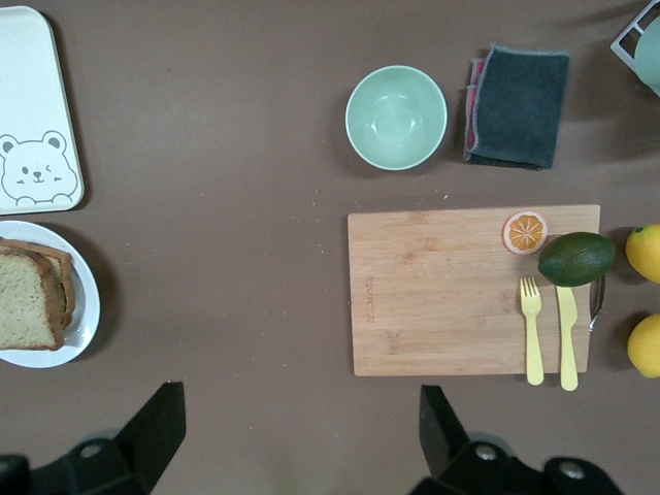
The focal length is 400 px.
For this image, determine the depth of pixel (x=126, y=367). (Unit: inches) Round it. Around 25 inches.
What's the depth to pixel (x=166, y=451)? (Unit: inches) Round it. It's 5 inches away.
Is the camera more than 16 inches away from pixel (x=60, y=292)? yes
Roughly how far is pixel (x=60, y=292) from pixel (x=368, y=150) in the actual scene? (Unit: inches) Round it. About 19 inches, straight-line.
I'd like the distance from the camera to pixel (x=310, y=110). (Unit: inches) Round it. Depth: 21 inches.
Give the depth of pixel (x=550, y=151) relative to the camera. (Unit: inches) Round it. Estimated at 20 inches.
